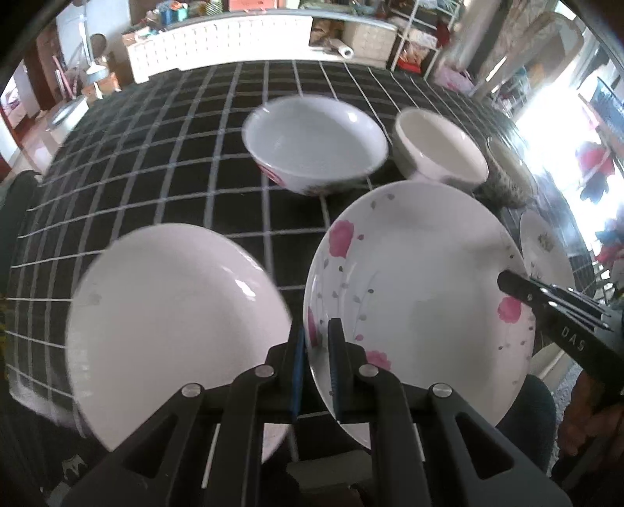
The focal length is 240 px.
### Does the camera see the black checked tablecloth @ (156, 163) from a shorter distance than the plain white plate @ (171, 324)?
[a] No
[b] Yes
a

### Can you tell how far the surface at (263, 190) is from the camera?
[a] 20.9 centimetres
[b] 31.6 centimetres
a

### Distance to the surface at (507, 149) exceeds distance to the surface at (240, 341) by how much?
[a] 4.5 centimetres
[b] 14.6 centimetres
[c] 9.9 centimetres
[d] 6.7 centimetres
c

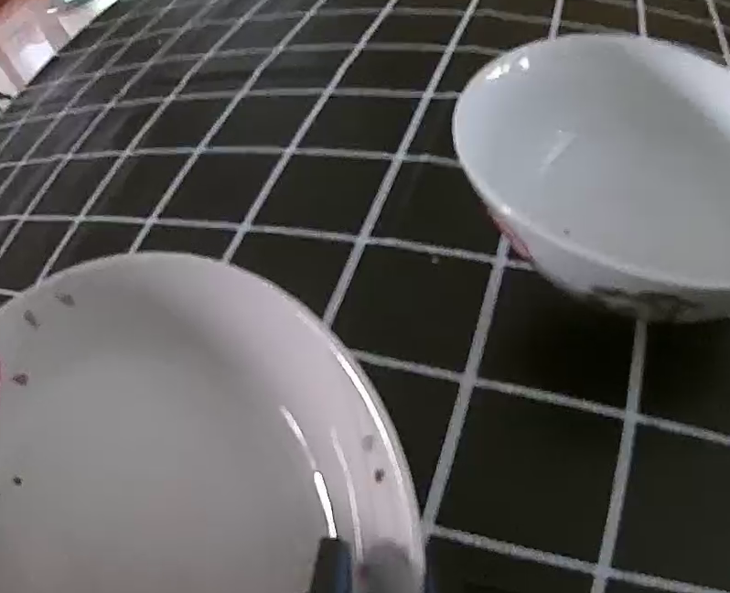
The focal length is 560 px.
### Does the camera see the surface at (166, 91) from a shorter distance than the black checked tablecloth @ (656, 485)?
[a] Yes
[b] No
b

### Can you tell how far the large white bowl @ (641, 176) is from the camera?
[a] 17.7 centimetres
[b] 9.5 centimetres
a

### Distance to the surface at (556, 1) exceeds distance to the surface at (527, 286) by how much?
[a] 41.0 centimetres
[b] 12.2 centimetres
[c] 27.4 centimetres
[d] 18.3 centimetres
b

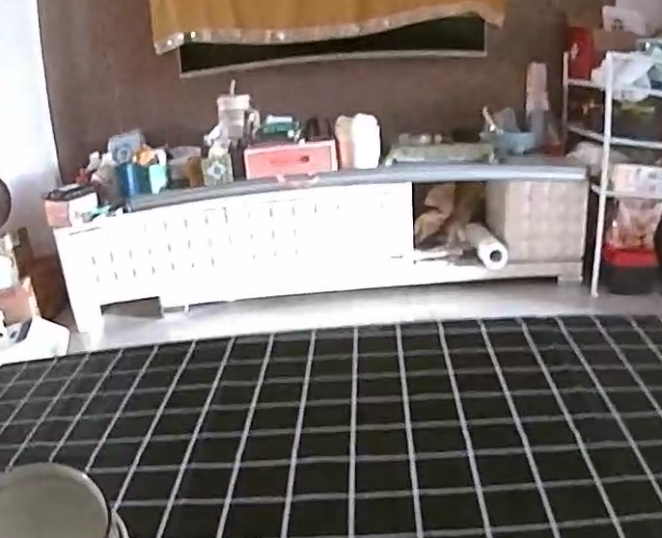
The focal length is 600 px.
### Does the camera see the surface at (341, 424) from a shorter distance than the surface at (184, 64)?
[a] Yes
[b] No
a

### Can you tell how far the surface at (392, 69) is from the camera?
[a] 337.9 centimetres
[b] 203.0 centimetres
b

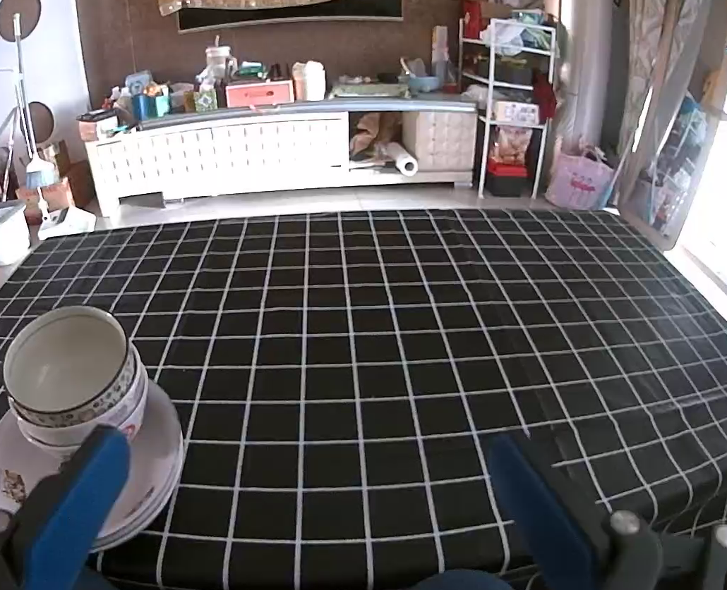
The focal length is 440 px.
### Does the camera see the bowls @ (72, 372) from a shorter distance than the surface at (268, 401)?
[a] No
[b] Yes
b

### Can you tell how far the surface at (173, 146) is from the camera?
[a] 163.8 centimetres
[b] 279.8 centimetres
a

